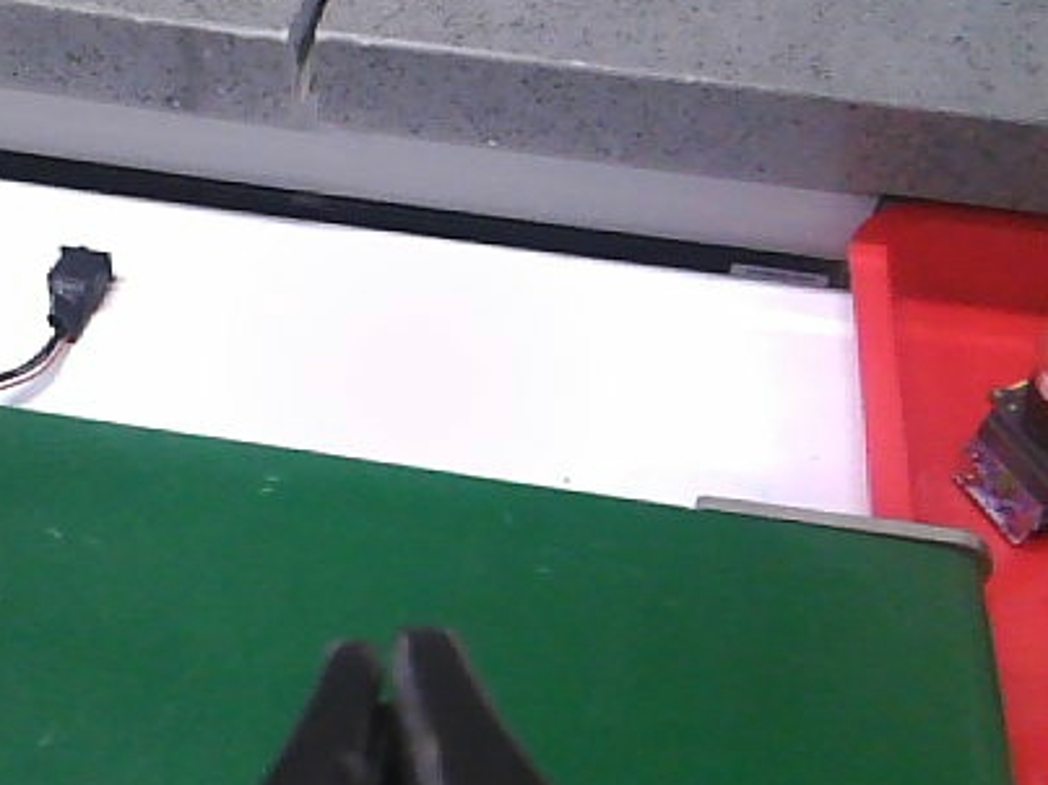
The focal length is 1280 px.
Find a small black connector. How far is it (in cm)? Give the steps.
Location: (79, 282)
Endpoints: (52, 326), (98, 250)
Size in pixels = √((98 − 52)² + (326 − 250)²) = 89 px
Real size ≈ 3.7 cm
Distance = focal length × real size / size in pixels = 1280 × 3.7 / 89 = 53.2 cm
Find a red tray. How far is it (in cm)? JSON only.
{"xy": [955, 282], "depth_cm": 49.4}
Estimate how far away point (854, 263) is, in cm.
48.1
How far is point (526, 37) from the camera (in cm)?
46.1
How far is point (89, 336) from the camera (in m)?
0.49
